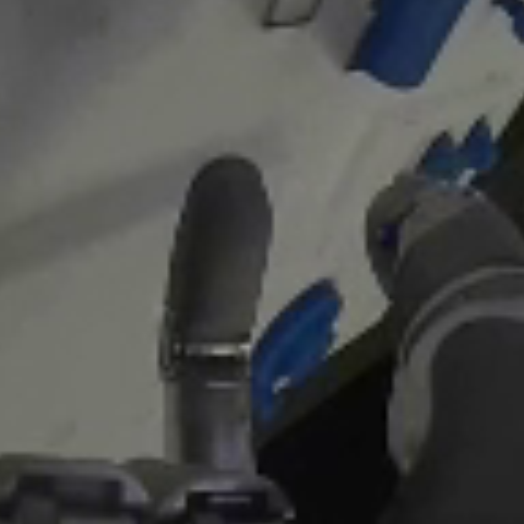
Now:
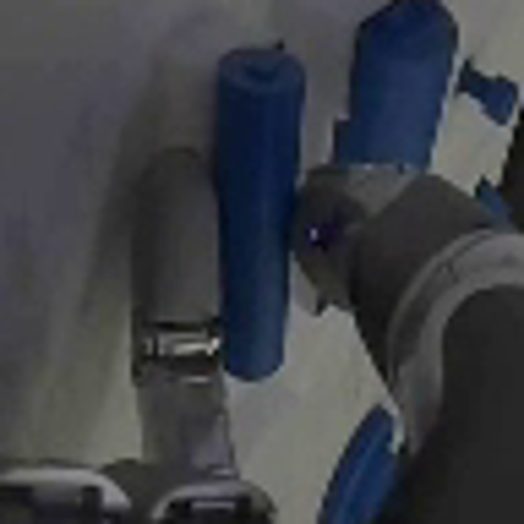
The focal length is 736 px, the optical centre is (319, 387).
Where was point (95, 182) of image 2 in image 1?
out of view
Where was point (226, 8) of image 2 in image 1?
out of view
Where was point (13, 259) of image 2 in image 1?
out of view
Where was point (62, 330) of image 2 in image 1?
out of view
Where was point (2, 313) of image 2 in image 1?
out of view
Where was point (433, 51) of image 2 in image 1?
out of view
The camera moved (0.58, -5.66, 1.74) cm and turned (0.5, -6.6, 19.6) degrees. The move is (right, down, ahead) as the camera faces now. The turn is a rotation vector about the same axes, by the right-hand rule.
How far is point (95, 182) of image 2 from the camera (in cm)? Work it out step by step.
In image 1: out of view, so can't triangulate
Depth ~ 11.6 cm
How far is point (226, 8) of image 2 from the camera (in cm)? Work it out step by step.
In image 1: out of view, so can't triangulate
Depth ~ 12.4 cm
